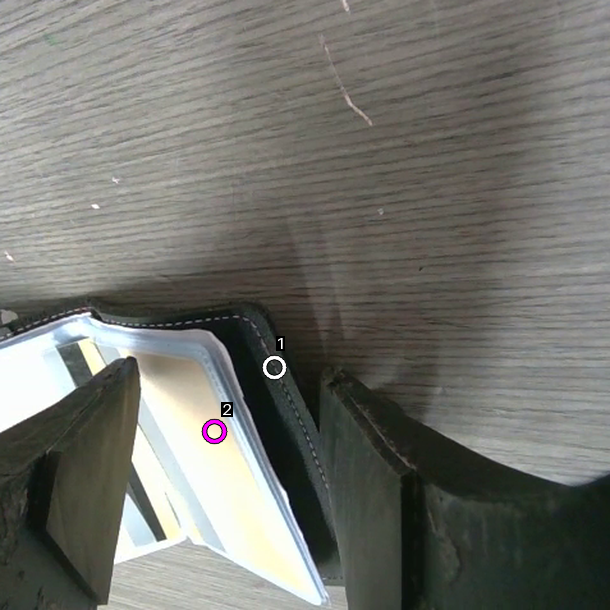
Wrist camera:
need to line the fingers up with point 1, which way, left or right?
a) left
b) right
b) right

